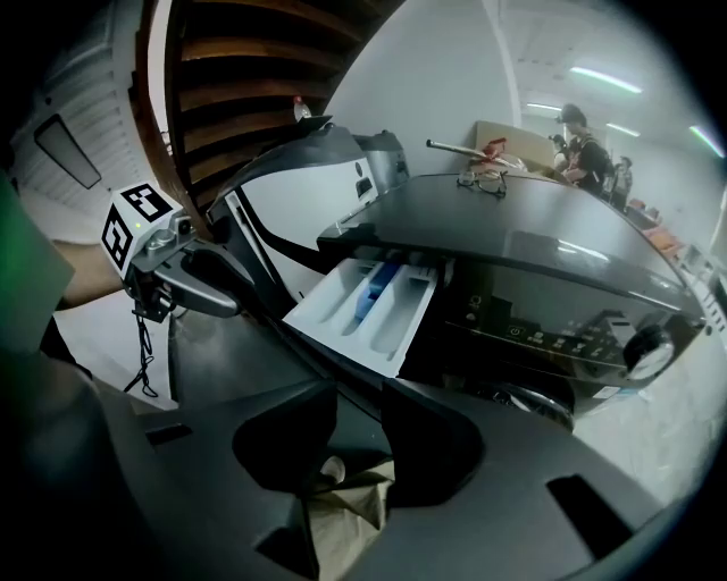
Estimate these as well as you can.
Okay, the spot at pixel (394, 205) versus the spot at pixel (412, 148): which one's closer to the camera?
the spot at pixel (394, 205)
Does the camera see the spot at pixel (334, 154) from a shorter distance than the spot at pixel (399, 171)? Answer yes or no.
yes
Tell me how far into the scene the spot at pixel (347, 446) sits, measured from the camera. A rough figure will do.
65 cm
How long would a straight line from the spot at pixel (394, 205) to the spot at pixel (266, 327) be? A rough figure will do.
164 cm
